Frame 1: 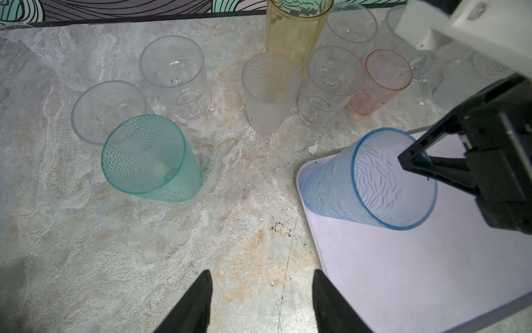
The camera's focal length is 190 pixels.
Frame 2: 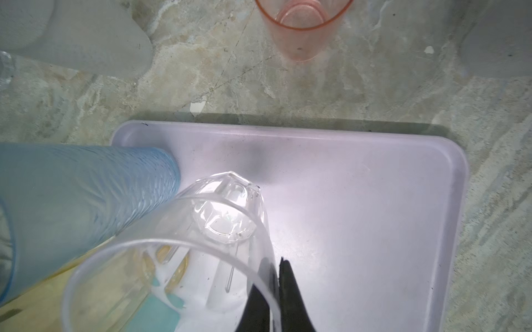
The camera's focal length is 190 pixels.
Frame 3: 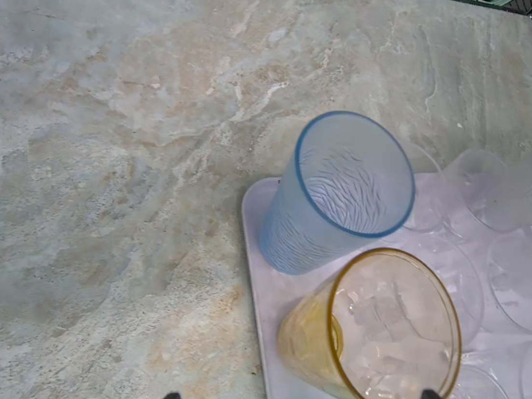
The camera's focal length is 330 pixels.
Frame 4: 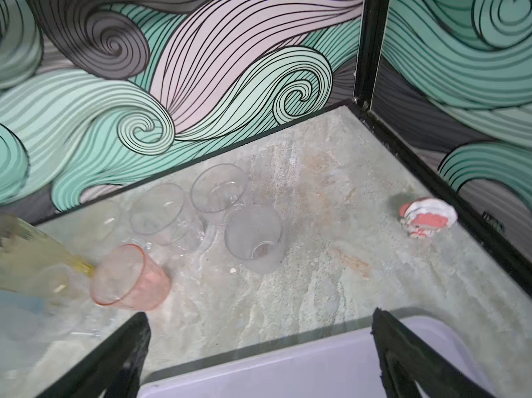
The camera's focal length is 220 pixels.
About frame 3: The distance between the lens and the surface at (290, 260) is 267 millimetres.
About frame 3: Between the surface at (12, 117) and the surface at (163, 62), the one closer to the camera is the surface at (12, 117).
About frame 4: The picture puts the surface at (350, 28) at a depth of 438 millimetres.
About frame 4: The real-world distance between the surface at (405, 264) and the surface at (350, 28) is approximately 416 millimetres.
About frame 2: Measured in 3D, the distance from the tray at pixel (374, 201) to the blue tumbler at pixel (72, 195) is 245 millimetres.
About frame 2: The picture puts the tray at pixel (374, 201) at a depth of 201 millimetres.
